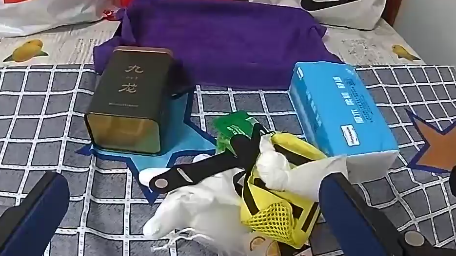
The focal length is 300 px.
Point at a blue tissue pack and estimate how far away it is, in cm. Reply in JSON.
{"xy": [339, 117], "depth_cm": 29.8}
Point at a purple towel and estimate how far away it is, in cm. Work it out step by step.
Pixel: (223, 42)
Edges: (116, 32), (332, 54)
Size in the image = √((332 - 116)² + (54 - 32)²) = 217 px
Physical size ≈ 34.2 cm
Distance = focal length · physical size / size in the image = 300 · 34.2 / 217 = 47.3 cm
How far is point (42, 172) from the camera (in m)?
0.292
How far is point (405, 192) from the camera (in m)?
0.267
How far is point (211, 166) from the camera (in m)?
0.260
